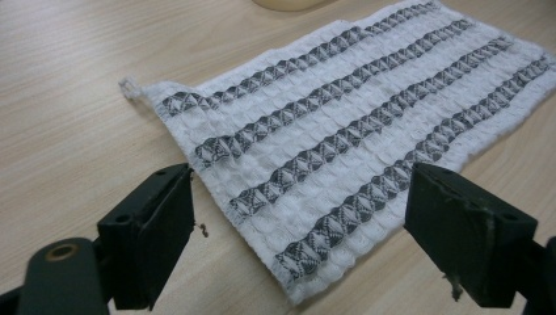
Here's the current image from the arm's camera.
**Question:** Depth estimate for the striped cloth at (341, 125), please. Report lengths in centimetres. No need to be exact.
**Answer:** I'd estimate 17 cm.

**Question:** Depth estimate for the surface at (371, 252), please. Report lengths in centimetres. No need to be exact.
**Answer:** I'd estimate 13 cm.

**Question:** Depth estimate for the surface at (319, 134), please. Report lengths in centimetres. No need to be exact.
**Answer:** I'd estimate 17 cm.

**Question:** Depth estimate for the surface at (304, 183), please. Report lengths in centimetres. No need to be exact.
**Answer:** I'd estimate 15 cm.

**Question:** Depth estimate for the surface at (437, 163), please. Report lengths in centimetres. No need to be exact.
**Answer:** I'd estimate 16 cm.

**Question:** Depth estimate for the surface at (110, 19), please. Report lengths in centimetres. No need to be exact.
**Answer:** I'd estimate 22 cm.

